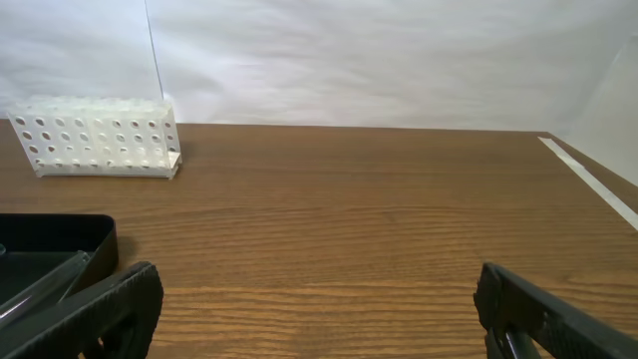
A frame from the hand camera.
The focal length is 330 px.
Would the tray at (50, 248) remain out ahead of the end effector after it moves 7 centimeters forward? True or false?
True
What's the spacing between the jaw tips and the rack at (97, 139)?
I'd put it at 17.1 inches.
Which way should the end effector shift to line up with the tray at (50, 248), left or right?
Left!
